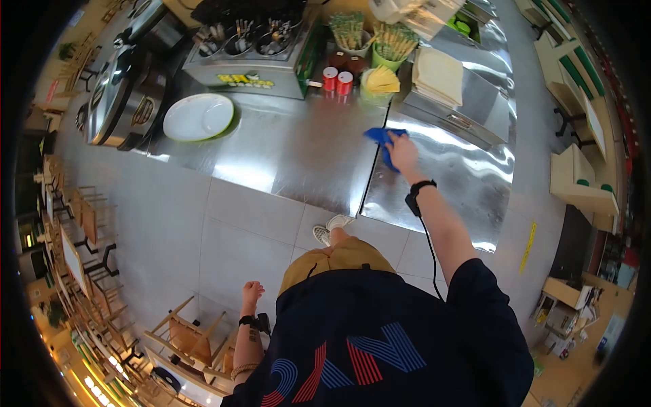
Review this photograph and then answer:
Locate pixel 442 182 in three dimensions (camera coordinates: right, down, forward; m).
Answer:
(0.411, -0.080, 0.676)

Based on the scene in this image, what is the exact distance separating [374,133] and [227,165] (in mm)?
529

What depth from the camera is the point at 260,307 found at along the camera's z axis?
1.65 metres

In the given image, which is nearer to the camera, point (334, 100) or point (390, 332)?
point (390, 332)

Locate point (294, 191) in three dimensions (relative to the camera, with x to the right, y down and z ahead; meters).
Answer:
(-0.117, -0.045, 0.677)

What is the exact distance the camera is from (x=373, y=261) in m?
0.61

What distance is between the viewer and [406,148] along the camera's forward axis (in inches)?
22.34

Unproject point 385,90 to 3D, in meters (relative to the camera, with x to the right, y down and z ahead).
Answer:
(0.180, -0.372, 0.585)

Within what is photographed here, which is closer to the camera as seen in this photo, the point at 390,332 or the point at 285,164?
the point at 390,332

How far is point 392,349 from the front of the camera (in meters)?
0.21

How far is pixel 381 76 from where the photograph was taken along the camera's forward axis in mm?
572

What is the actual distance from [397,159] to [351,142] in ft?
0.57

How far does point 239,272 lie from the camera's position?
5.172ft

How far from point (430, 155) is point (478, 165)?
0.26 metres

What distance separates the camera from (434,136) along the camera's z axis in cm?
125.0

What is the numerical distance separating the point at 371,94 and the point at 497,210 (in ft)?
2.28

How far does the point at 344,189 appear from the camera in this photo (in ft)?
2.22

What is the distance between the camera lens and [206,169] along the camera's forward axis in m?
0.68

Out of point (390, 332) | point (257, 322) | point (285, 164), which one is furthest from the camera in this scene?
point (285, 164)

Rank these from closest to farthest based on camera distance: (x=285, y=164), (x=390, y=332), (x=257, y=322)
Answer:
(x=390, y=332), (x=257, y=322), (x=285, y=164)

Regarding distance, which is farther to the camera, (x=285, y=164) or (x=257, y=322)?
(x=285, y=164)

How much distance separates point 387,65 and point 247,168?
598 mm

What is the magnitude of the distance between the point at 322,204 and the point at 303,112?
32.7 centimetres
